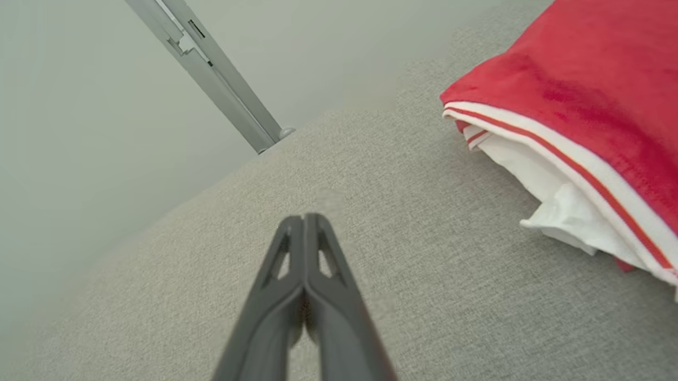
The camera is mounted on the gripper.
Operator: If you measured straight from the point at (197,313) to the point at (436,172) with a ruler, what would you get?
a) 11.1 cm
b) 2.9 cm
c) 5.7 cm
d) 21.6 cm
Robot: d)
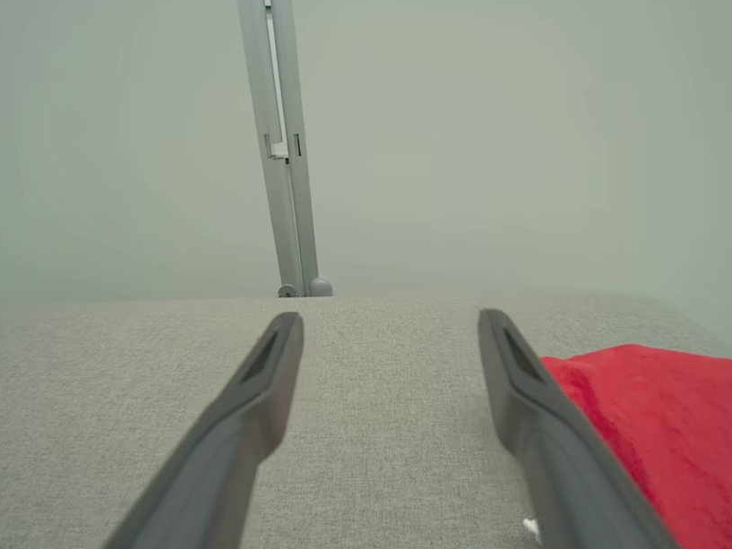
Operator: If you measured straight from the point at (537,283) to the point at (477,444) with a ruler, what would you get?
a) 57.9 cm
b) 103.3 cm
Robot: a)
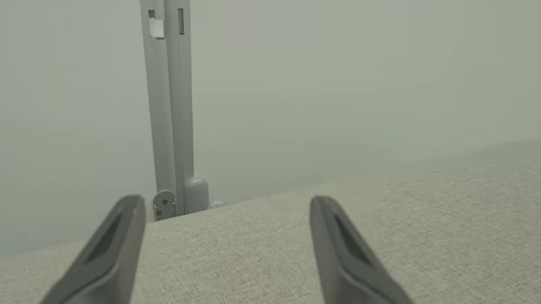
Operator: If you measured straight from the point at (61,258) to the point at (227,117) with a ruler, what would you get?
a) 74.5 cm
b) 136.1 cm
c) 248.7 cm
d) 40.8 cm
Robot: d)
